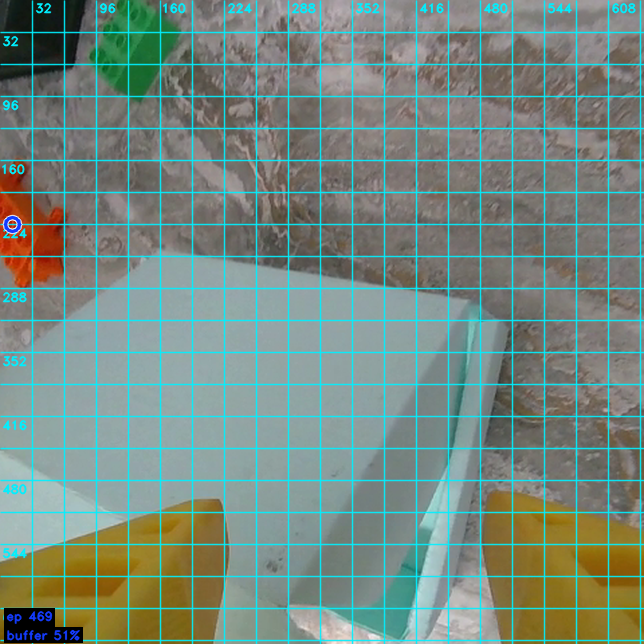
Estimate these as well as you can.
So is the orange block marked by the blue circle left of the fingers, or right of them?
The answer is left.
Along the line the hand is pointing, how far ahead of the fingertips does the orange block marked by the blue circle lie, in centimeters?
24.8 cm in the pointing direction.
